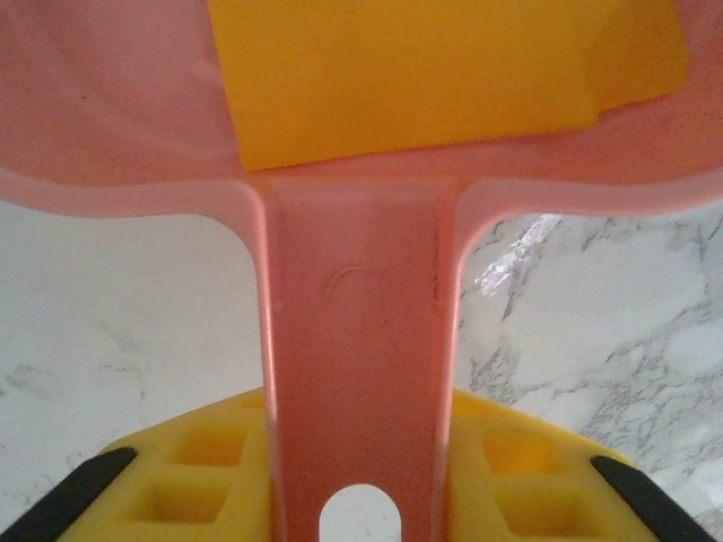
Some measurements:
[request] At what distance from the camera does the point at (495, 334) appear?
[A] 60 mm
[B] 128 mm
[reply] B
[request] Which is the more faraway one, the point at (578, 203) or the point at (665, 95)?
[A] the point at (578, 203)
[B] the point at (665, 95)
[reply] B
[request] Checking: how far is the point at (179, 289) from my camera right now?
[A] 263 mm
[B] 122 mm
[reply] B
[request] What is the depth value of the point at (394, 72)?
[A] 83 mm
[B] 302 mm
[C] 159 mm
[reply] A
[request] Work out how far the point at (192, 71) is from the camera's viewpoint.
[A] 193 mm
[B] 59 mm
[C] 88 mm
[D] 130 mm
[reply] C
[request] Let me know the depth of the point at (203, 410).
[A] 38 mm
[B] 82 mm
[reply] B
